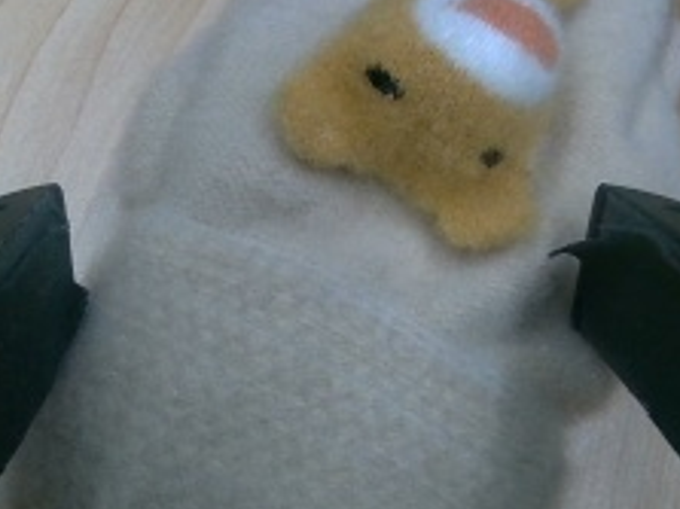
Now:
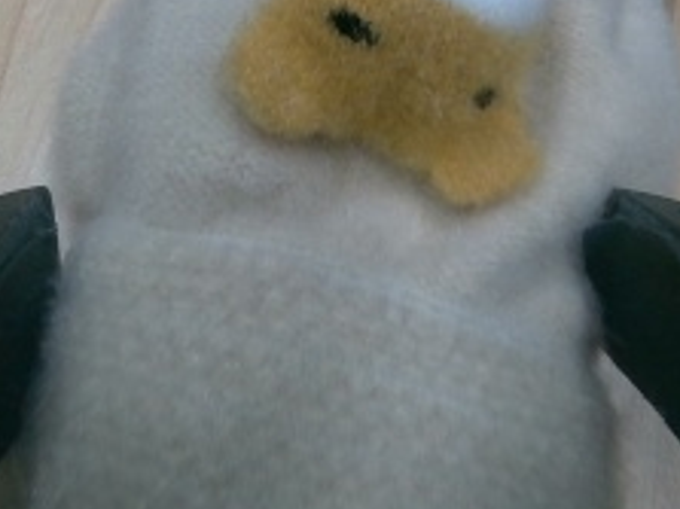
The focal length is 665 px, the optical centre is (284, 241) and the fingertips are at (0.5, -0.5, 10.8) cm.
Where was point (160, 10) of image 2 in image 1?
[232, 43]
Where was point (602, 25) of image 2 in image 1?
[618, 113]
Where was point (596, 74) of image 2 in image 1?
[605, 154]
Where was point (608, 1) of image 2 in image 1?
[627, 93]
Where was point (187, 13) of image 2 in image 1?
[254, 50]
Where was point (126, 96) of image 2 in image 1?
[192, 108]
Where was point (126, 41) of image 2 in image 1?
[201, 63]
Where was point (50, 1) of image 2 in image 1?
[132, 35]
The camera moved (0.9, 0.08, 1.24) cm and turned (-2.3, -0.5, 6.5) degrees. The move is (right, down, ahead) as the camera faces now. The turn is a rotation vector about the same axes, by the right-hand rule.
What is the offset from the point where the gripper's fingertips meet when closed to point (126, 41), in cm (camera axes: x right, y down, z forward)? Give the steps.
Match in image 1: (201, 63)
Lens distortion: small
With the camera's turn undone = (201, 63) rotated by (2.3, 0.5, -6.5) degrees = (185, 45)
Parallax in x = 185 - 126 = 59 px
Pixels from centre = 185 - 284 = -99 px
Depth = (focal length * move right - pixels from centre * move ahead) / parallax = (665 * 0.9 - (-99) * 1.24) / 59 = (598.5 - (-122.76)) / 59 = 721.26 / 59 = 12.2 cm
Right of the camera = (x - centre x) * depth / focal length = (126 - 284) * 12.2 / 665 = -2.9 cm
Down from the camera = (y - centre y) * depth / focal length = (41 - 241) * 12.2 / 665 = -3.7 cm
Offset = (right, down, depth) - fingertips = (-2.9, -3.7, 12.2) - (0.5, -0.5, 10.8) = (-3.4, -3.2, 1.4) cm
Between the fingers? no
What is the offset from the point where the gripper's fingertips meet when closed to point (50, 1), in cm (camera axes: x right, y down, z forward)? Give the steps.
Match in image 1: (132, 35)
Lens distortion: small
With the camera's turn undone = (132, 35) rotated by (2.3, 0.5, -6.5) degrees = (112, 24)
Parallax in x = 112 - 50 = 62 px
Pixels from centre = 112 - 284 = -172 px
Depth = (focal length * move right - pixels from centre * move ahead) / parallax = (665 * 0.9 - (-172) * 1.24) / 62 = (598.5 - (-213.28)) / 62 = 811.78 / 62 = 13.1 cm
Right of the camera = (x - centre x) * depth / focal length = (50 - 284) * 13.1 / 665 = -4.6 cm
Down from the camera = (y - centre y) * depth / focal length = (1 - 241) * 13.1 / 665 = -4.7 cm
Offset = (right, down, depth) - fingertips = (-4.6, -4.7, 13.1) - (0.5, -0.5, 10.8) = (-5.1, -4.2, 2.3) cm
Between the fingers? no
